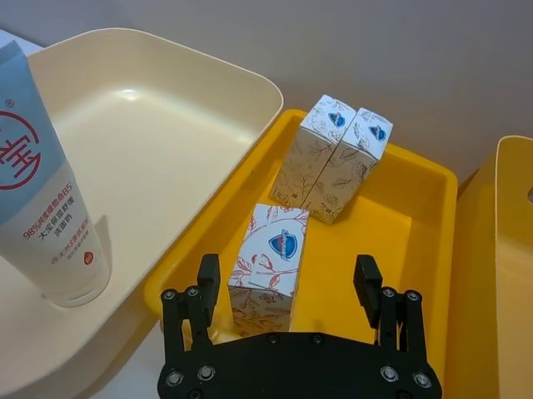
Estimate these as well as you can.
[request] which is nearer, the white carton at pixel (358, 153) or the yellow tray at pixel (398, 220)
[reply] The closer one is the white carton.
